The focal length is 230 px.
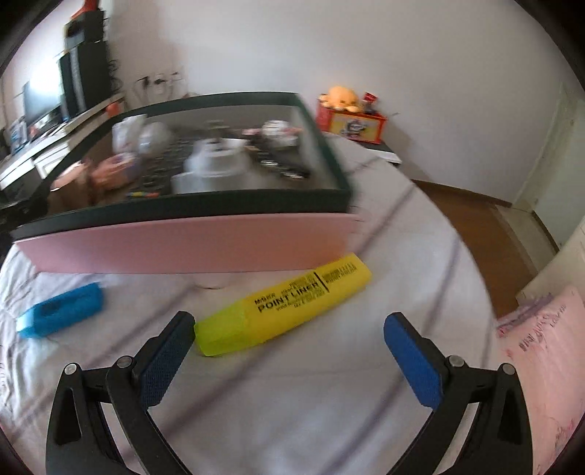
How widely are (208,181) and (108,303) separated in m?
0.106

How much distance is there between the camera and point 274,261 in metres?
0.135

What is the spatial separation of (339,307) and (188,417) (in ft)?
0.336

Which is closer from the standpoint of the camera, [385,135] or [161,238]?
[161,238]

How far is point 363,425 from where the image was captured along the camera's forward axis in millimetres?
81

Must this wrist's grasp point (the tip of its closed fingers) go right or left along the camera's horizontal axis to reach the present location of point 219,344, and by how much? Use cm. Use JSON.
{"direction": "left", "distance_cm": 3.4}

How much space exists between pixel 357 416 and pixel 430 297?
0.301 ft

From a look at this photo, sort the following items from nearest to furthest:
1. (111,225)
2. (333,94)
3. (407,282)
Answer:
(111,225), (407,282), (333,94)

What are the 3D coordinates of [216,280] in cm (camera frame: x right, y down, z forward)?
(-4.3, 1.8, 13.2)

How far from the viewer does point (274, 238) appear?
0.121 metres

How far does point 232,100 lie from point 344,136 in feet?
3.008

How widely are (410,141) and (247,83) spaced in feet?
3.550

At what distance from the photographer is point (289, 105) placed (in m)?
0.256

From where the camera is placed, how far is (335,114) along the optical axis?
903mm

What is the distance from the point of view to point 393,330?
9.6cm

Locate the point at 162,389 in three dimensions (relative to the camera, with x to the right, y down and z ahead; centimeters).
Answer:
(-4.9, 5.5, 6.6)

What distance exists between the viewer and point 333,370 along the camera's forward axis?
0.101 m

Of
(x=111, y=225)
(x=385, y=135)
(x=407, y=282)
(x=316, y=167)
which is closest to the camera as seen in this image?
(x=111, y=225)

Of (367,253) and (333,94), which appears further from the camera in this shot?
(333,94)

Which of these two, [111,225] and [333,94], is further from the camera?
[333,94]

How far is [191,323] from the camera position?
103 millimetres

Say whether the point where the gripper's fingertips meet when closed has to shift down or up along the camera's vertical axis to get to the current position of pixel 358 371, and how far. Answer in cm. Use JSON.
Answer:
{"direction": "down", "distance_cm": 2.6}

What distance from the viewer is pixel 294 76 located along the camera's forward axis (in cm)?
89.9

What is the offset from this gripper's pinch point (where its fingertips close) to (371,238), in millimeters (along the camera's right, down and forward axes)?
(61, -46, 31)

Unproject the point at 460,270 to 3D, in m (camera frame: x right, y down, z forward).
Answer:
(0.143, 0.017, 0.146)

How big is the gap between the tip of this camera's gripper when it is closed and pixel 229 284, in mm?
39

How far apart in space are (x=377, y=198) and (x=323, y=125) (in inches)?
38.72
